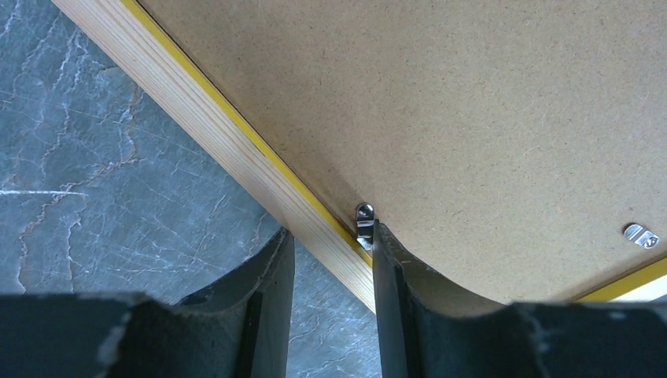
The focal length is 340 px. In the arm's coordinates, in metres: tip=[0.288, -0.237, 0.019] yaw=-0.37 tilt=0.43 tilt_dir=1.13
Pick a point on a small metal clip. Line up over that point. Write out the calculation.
Small metal clip: pixel (364, 209)
Spot straight below the gripper: (334, 232)
Error right in the image ≈ 0.013 m
Error up in the image ≈ 0.010 m
Image right, in the arm's axes = (cos(yaw), sin(yaw)) = (cos(-0.37), sin(-0.37)) = (0.932, -0.362)
Image up, in the arm's axes = (-sin(yaw), cos(yaw)) = (0.362, 0.932)
Move = error right × image right + error up × image up = 0.013 × (0.932, -0.362) + 0.010 × (0.362, 0.932) = (0.016, 0.005) m
Target = tip + move = (0.288, -0.237) + (0.016, 0.005) = (0.304, -0.232) m
Distance to move = √(0.016² + 0.005²) = 0.017 m
Already lined up (within 0.02 m)? 0.017 < 0.02, so yes
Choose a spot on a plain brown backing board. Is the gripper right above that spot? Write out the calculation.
Plain brown backing board: pixel (469, 113)
Spot straight below the gripper: (334, 232)
Error right in the image ≈ 0.052 m
Error up in the image ≈ 0.051 m
Image right, in the arm's axes = (cos(yaw), sin(yaw)) = (cos(-0.37), sin(-0.37)) = (0.932, -0.362)
Image up, in the arm's axes = (-sin(yaw), cos(yaw)) = (0.362, 0.932)
Move = error right × image right + error up × image up = 0.052 × (0.932, -0.362) + 0.051 × (0.362, 0.932) = (0.067, 0.029) m
Target = tip + move = (0.288, -0.237) + (0.067, 0.029) = (0.355, -0.208) m
Distance to move = √(0.067² + 0.029²) = 0.073 m
Lined up (within 0.02 m)? 0.073 ≥ 0.02, so no
